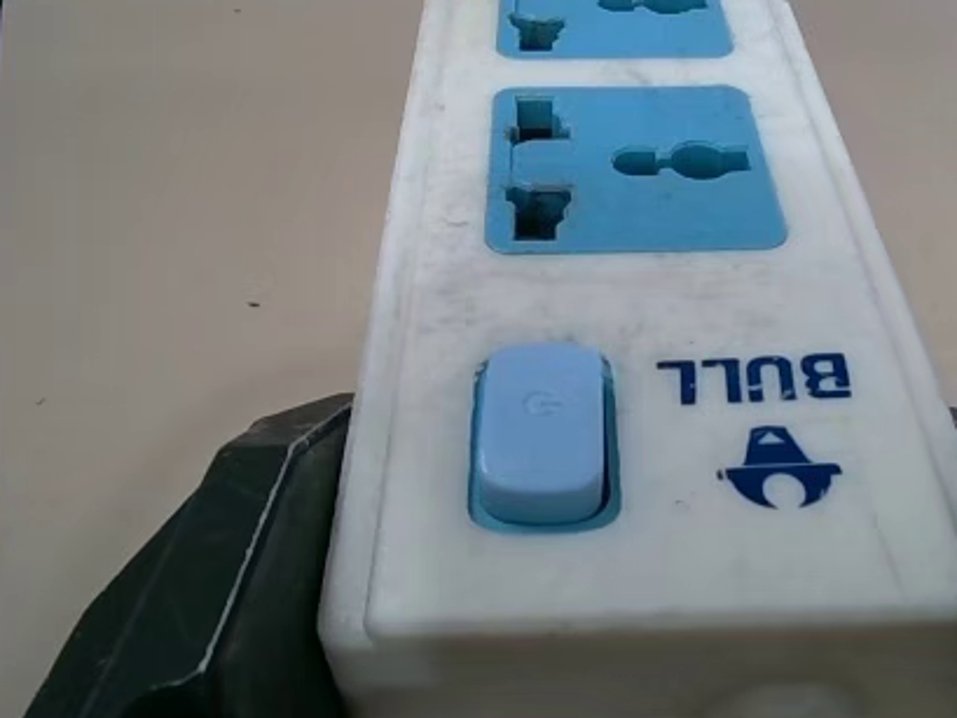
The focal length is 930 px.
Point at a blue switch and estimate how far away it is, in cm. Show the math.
Position in the image: (544, 433)
Endpoints: (473, 435), (611, 435)
Size in pixels = 611 - 473 = 138 px
True size: about 1.1 cm
Depth = focal length * true size / size in pixels = 930 * 1.1 / 138 = 7.4 cm
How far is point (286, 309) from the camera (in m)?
0.11
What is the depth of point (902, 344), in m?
0.08
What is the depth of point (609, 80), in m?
0.11
